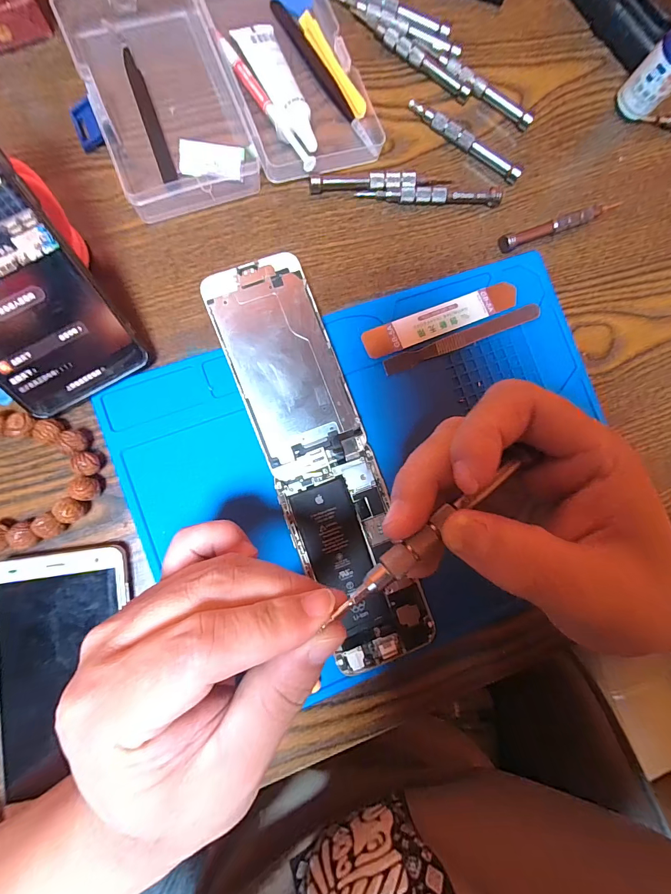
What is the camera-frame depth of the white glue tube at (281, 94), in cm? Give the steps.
Edge pixels: (235, 28), (316, 152)
True span parallel to the image plane ≈ 9.9 cm
Apparent span = √((316 − 235)² + (152 − 28)²) = 148 px
Focal length ≈ 370 px
Depth = focal length × true span ÷ apparent span = 370 × 9.9 ÷ 148 = 24.8 cm
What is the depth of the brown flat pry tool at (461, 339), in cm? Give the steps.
Edge pixels: (384, 369), (539, 309)
True span parallel to the image plane ≈ 11.5 cm
Apparent span = √((539 − 384)² + (369 − 309)²) = 166 px
Depth = focal length × true span ÷ apparent span = 370 × 11.5 ÷ 166 = 25.6 cm
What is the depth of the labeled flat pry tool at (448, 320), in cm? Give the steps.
Edge pixels: (364, 348), (515, 293)
True span parallel to the image plane ≈ 11.2 cm
Apparent span = √((515 − 364)² + (348 − 293)²) = 161 px
Depth = focal length × true span ÷ apparent span = 370 × 11.2 ÷ 161 = 25.7 cm
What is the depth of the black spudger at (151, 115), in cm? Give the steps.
Edge pixels: (125, 47), (172, 182)
True span parallel to the image plane ≈ 9.5 cm
Apparent span = √((172 − 125)² + (182 − 47)²) = 143 px
Depth = focal length × true span ÷ apparent span = 370 × 9.5 ÷ 143 = 24.6 cm
